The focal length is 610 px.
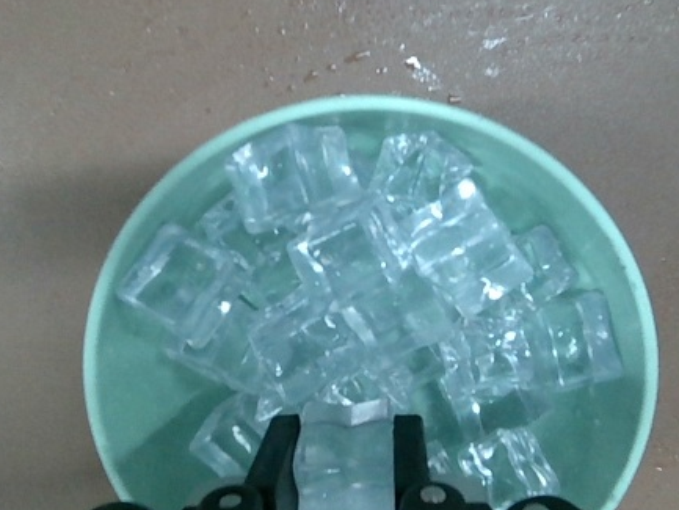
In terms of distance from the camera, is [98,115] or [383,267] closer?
[383,267]

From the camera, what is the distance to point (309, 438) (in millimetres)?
154

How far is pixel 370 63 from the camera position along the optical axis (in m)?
0.18

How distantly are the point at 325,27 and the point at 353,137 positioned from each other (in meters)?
0.06

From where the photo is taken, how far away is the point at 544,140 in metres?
0.18

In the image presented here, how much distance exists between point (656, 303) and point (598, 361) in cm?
5.9

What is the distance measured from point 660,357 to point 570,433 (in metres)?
0.06

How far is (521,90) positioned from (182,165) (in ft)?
0.34

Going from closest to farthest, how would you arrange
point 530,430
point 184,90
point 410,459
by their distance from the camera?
point 410,459
point 530,430
point 184,90

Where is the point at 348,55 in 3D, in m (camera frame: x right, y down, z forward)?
(0.003, -0.059, 0.179)

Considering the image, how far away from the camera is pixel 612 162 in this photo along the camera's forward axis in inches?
7.06

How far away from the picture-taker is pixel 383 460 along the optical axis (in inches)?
5.79

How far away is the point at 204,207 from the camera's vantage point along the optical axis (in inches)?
5.64

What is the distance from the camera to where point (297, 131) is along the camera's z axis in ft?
0.45

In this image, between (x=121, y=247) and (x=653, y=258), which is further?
(x=653, y=258)

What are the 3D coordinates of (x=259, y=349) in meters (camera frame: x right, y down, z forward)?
(-0.021, 0.024, 0.161)

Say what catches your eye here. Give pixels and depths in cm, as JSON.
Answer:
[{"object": "pale green bowl", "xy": [132, 383], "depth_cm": 15.6}, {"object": "ice", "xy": [350, 289], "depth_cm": 15.2}]

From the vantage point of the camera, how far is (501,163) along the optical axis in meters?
0.13
